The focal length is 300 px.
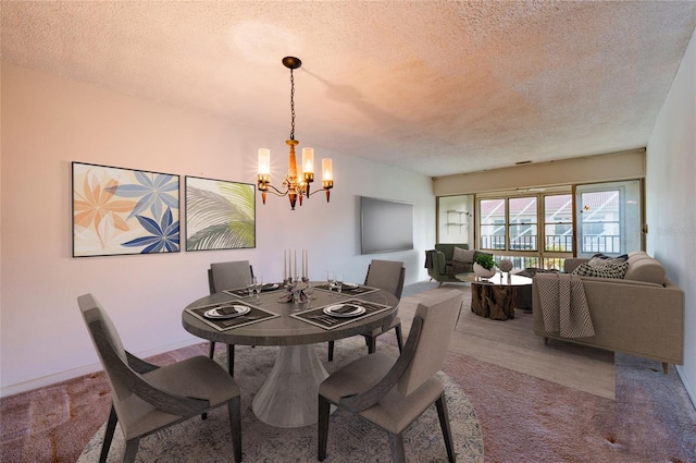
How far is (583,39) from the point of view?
6.48ft

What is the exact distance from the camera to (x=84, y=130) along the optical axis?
2.53 meters

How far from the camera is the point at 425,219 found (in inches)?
268

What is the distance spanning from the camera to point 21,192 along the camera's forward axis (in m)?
2.27

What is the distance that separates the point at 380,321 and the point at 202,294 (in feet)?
7.81

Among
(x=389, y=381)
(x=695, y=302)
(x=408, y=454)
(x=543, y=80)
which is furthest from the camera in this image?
(x=543, y=80)

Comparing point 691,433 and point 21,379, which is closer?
point 691,433

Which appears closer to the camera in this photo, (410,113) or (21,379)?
(21,379)

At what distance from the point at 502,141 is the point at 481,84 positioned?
75.2 inches

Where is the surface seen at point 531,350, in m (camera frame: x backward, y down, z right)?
(-2.87, 1.12, 1.74)

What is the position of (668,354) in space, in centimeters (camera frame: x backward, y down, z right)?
(-230, 94, 244)

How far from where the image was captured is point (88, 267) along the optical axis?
2549mm

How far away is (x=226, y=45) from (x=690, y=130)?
3241 millimetres

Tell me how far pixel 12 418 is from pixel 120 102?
2.46 metres

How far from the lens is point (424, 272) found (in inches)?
266

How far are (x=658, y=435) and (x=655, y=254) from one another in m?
2.97

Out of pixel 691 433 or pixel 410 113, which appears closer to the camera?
pixel 691 433

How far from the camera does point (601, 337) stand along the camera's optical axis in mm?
2592

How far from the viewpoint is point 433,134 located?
392 centimetres

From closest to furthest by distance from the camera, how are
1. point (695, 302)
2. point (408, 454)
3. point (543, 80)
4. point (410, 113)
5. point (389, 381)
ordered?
point (389, 381), point (408, 454), point (695, 302), point (543, 80), point (410, 113)

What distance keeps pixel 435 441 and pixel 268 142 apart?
3.41 meters

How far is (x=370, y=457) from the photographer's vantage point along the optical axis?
156cm

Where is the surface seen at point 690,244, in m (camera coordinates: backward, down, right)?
(-2.15, 0.09, 2.43)
